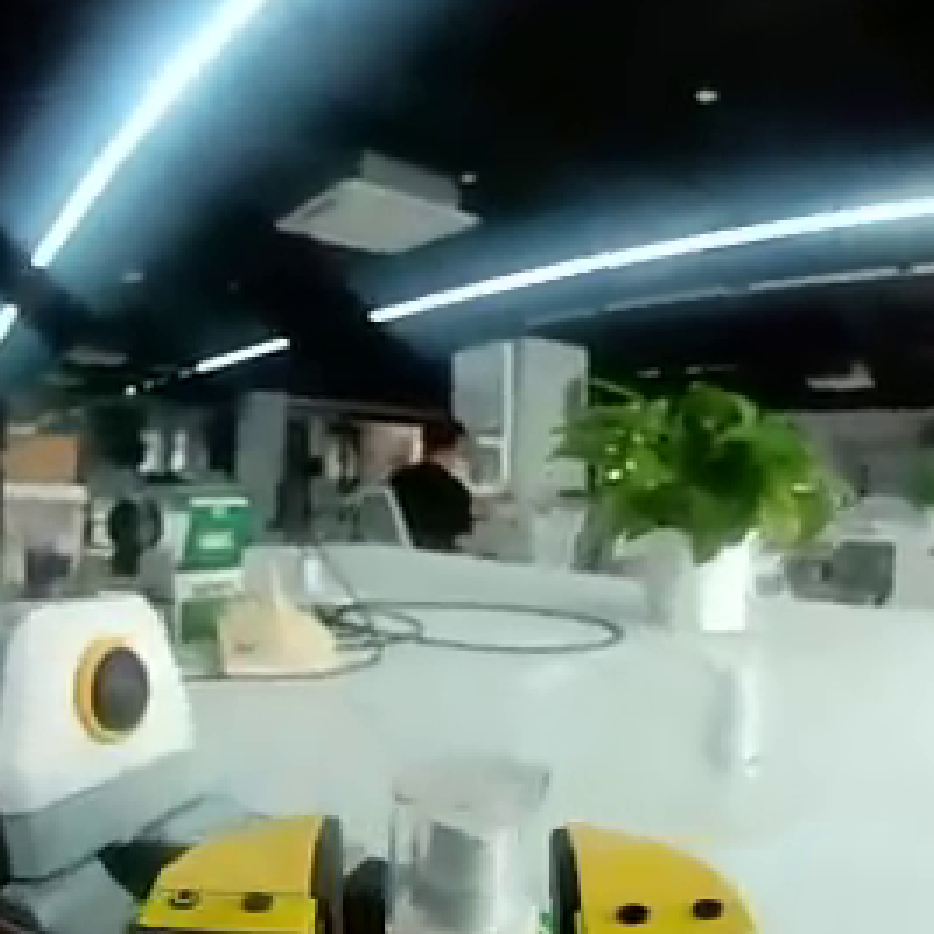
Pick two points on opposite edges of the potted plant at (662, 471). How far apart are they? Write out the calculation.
Physical span ≈ 26.9 cm
Opposite edges: (586, 410), (749, 541)
Span in pixels = √((749 - 586)² + (541 - 410)²) = 209 px
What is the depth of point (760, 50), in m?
2.446
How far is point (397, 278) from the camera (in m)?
4.850
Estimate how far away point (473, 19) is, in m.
2.503
